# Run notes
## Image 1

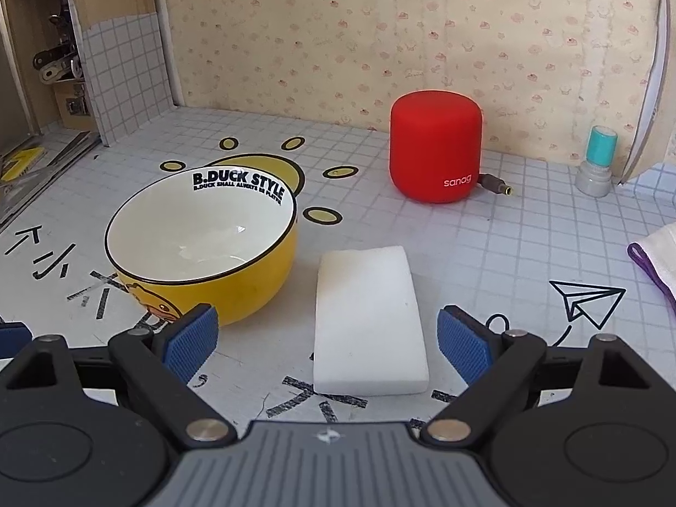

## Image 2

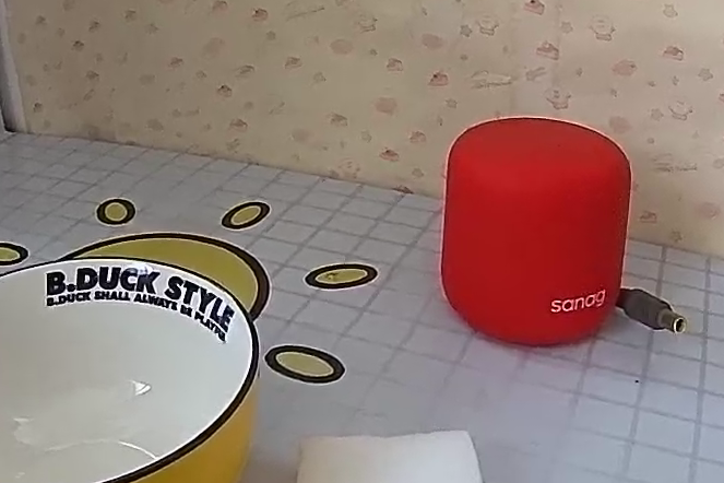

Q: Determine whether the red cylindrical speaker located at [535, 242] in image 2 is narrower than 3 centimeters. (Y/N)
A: N
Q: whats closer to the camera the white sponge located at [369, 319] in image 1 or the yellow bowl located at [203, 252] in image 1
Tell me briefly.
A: Closer: the white sponge
